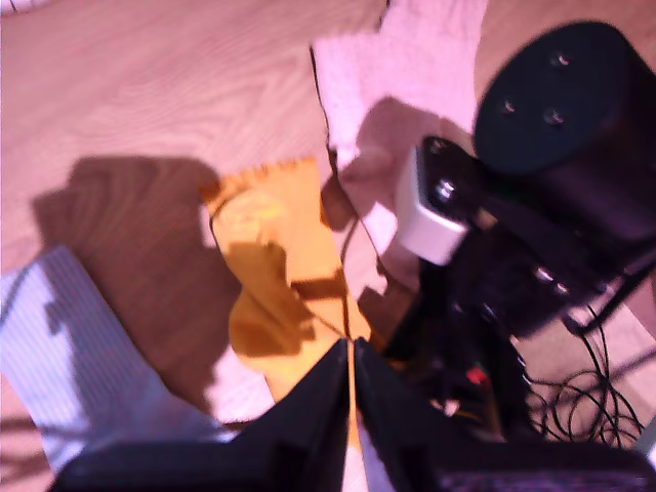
Seen from the camera, which is farther off, the spot at pixel (320, 284) or the spot at pixel (529, 312)? Answer in a sentence.
Answer:
Of the spot at pixel (320, 284) and the spot at pixel (529, 312), the camera is farther from the spot at pixel (320, 284).
Can you tell how far the spot at pixel (172, 106) is from the camera (metres)? Answer in a sentence.
Answer:
In camera coordinates, the spot at pixel (172, 106) has a depth of 0.34 m.
camera to the spot at pixel (56, 183) distance pls
Report lengths in metres. Answer in a sentence.
Answer:
The spot at pixel (56, 183) sits 0.31 m from the camera.
what depth is the spot at pixel (395, 128) at
Report lengths in metres. Answer in a sentence.
Answer:
Along the camera's viewing axis, the spot at pixel (395, 128) is 0.36 m out.
